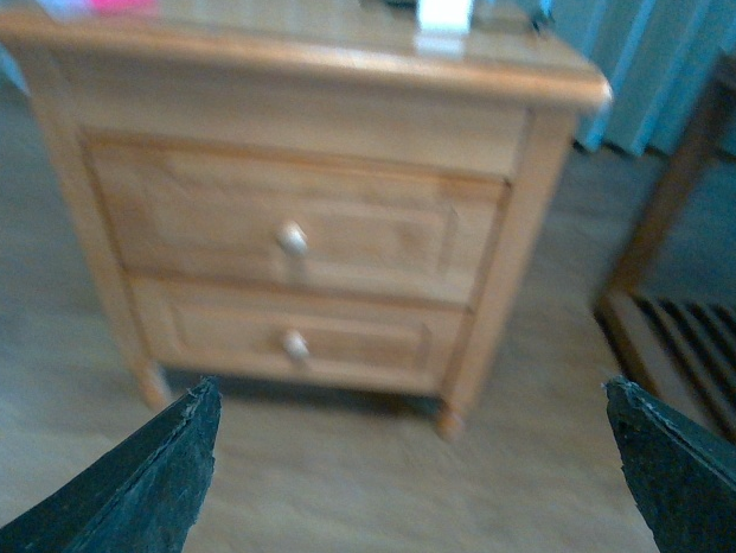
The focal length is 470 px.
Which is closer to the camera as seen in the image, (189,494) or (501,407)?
(189,494)

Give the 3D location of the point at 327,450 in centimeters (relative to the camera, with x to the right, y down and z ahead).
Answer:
(-5.5, 23.7, 63.8)

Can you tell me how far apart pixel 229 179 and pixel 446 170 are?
0.192 m

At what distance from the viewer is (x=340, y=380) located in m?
0.591

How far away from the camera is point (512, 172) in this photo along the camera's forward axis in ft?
1.313

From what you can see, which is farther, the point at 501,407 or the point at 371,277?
the point at 501,407

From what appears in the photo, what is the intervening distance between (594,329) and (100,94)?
855mm

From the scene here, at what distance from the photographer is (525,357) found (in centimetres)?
80.9

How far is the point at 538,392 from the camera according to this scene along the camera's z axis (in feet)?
2.467

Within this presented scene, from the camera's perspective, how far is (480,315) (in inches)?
19.72

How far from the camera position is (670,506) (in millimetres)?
82

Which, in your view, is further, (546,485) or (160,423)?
(546,485)

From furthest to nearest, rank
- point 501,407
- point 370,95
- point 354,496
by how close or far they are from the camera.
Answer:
point 501,407 → point 354,496 → point 370,95

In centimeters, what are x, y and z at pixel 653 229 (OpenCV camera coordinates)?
(45.9, -7.5, 75.5)

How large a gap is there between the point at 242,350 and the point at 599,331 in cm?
66.4

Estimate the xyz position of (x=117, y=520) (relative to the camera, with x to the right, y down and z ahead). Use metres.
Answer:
(-0.034, 0.034, 0.064)

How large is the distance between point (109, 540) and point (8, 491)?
67.3 centimetres

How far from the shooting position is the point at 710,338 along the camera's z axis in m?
0.821

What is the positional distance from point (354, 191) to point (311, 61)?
0.374 feet

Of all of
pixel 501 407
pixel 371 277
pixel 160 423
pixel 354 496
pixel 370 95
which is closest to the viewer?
pixel 160 423

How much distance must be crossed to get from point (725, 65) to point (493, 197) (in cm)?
44.3

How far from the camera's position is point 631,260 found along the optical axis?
0.801m

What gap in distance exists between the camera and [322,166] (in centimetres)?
40.9
